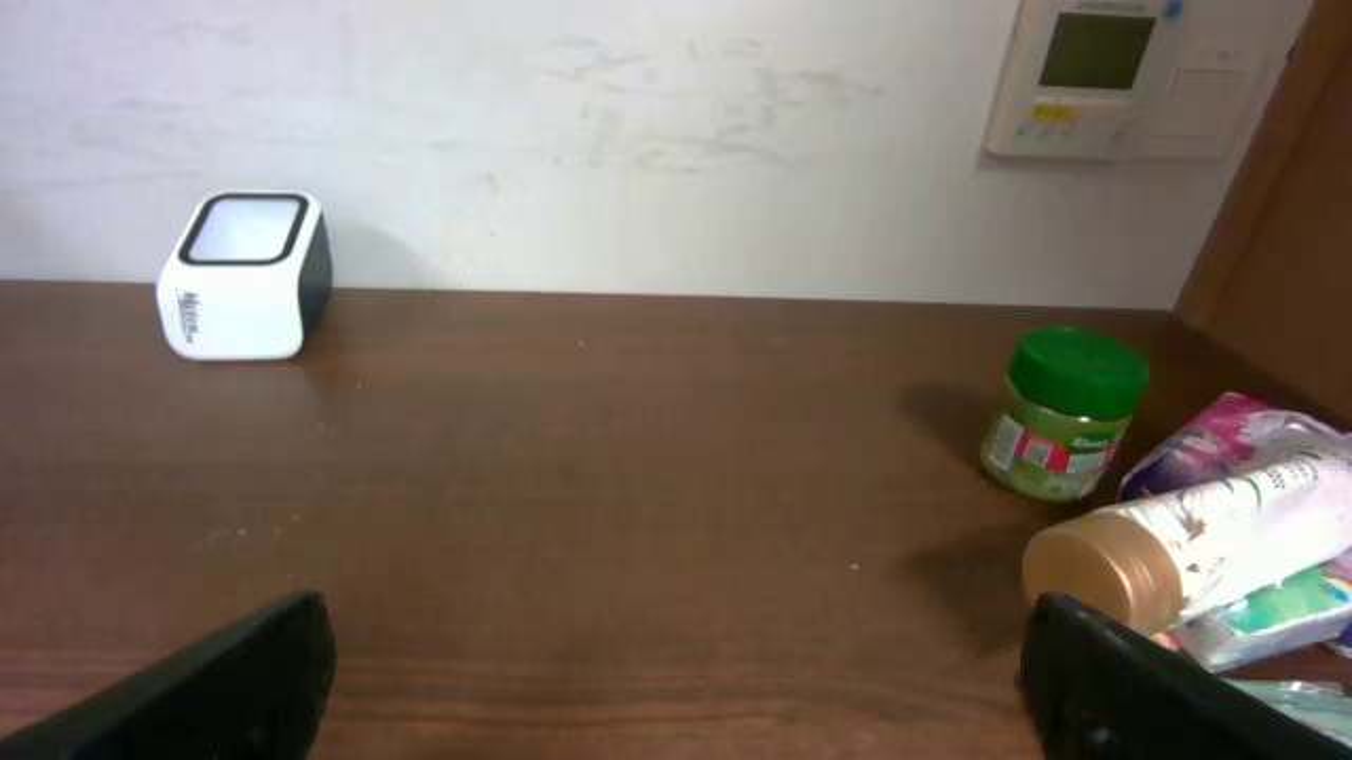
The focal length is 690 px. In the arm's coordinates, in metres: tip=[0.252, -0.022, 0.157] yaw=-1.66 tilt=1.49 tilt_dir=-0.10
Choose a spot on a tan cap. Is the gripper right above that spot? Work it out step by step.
Tan cap: pixel (1095, 558)
Going straight down, the gripper lands: below the image
Error right in the image ≈ 0.157 m
Error up in the image ≈ 0.115 m
Image right, in the arm's axes = (cos(yaw), sin(yaw)) = (cos(-1.66), sin(-1.66)) = (-0.089, -0.996)
Image up, in the arm's axes = (-sin(yaw), cos(yaw)) = (0.996, -0.089)
Move = error right × image right + error up × image up = 0.157 × (-0.089, -0.996) + 0.115 × (0.996, -0.089) = (0.101, -0.167) m
New position = tip + move = (0.252, -0.022) + (0.101, -0.167) = (0.353, -0.189) m
Length of the move = √(0.101² + (-0.167)²) = 0.195 m
Lined up (within 0.02 m)? 0.195 ≥ 0.02, so no
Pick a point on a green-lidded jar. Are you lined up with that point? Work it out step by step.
Green-lidded jar: pixel (1078, 378)
Going straight down, the gripper lands: below the image
Error right in the image ≈ 0.214 m
Error up in the image ≈ 0.240 m
Image right, in the arm's axes = (cos(yaw), sin(yaw)) = (cos(-1.66), sin(-1.66)) = (-0.089, -0.996)
Image up, in the arm's axes = (-sin(yaw), cos(yaw)) = (0.996, -0.089)
Move = error right × image right + error up × image up = 0.214 × (-0.089, -0.996) + 0.240 × (0.996, -0.089) = (0.220, -0.235) m
New position = tip + move = (0.252, -0.022) + (0.220, -0.235) = (0.472, -0.257) m
Length of the move = √(0.220² + (-0.235)²) = 0.322 m
Lined up (within 0.02 m)? 0.322 ≥ 0.02, so no
